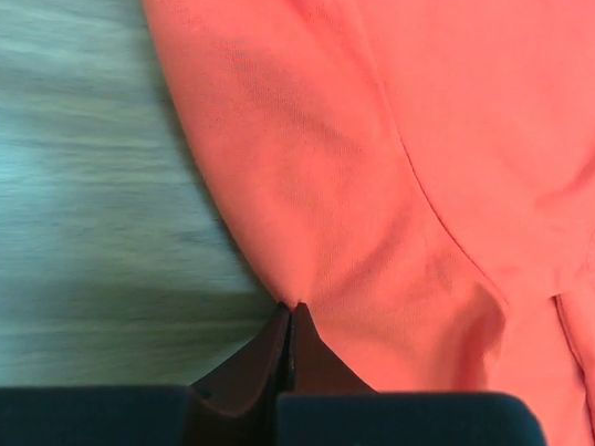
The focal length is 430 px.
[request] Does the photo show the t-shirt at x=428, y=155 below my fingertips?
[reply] no
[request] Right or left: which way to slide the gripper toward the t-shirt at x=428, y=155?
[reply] right
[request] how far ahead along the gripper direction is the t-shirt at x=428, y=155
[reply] 5.1 cm
